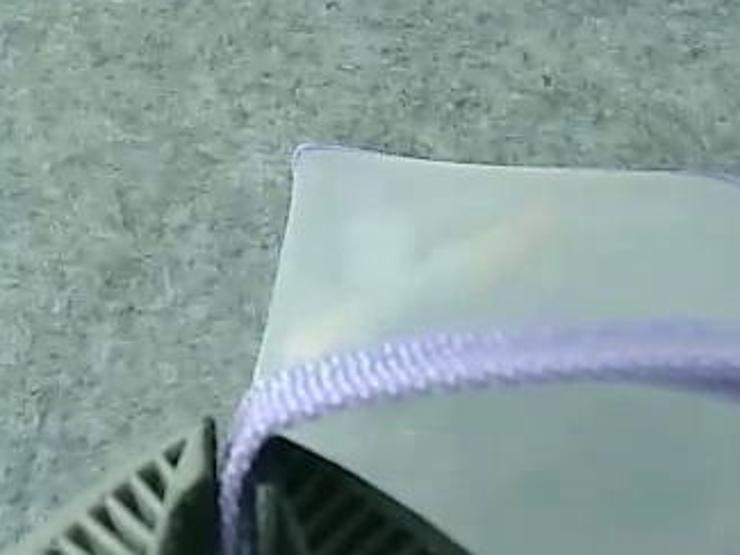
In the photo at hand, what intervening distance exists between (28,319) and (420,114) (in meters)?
0.133

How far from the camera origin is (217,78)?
322 millimetres

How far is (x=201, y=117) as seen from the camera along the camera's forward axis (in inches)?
12.44

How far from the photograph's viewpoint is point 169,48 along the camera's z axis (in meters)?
0.325

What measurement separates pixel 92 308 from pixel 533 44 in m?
0.161

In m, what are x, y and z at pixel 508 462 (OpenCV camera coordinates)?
(0.037, 0.049, 0.275)

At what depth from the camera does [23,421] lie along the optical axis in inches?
10.86

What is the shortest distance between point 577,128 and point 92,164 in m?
0.149

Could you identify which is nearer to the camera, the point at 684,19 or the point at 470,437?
the point at 470,437

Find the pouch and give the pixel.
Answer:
(579, 358)

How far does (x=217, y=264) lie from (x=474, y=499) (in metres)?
0.098

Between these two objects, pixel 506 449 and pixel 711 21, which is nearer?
pixel 506 449

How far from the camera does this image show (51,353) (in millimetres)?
284

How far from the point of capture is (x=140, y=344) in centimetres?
28.6

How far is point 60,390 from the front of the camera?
280mm

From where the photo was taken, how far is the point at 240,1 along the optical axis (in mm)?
334

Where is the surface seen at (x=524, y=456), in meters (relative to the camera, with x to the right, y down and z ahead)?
(0.041, 0.048, 0.277)

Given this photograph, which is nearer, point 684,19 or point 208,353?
point 208,353
